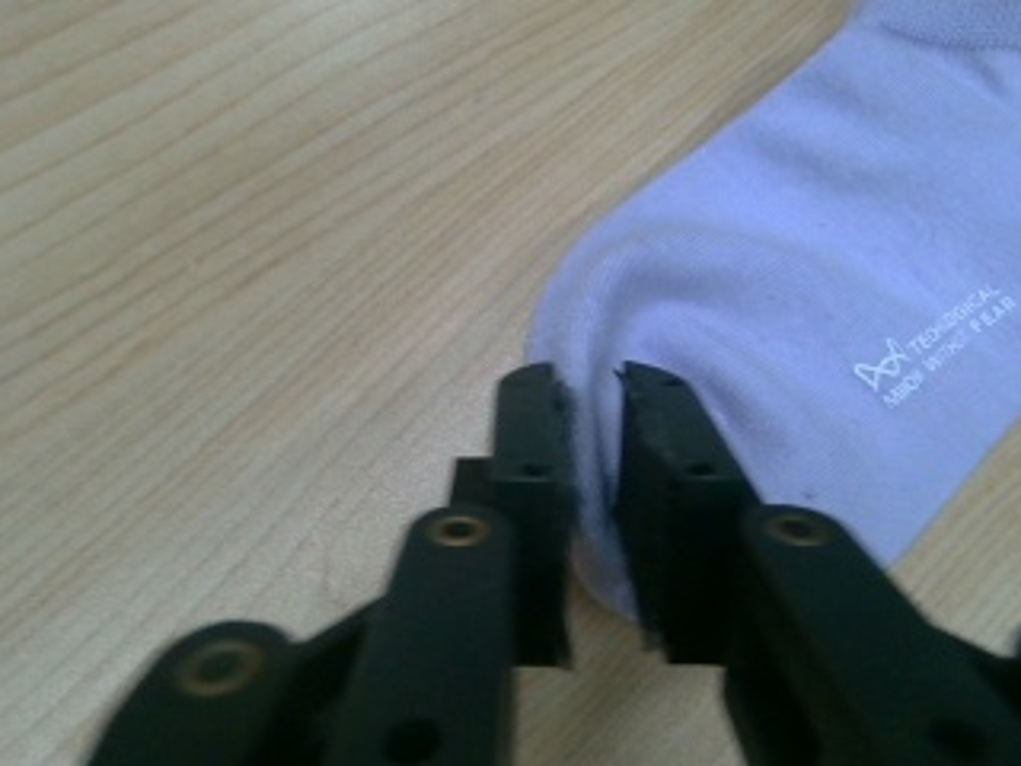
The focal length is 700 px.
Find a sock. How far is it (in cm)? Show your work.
Position in the image: (885, 250)
Endpoints: (728, 124), (991, 441)
Apparent span = √((991 − 728)² + (441 − 124)²) = 412 px
Physical span ≈ 8.1 cm
Depth = focal length × physical span / apparent span = 700 × 8.1 / 412 = 13.8 cm
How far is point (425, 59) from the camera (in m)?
0.16
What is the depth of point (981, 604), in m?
0.13
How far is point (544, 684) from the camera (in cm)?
11.3
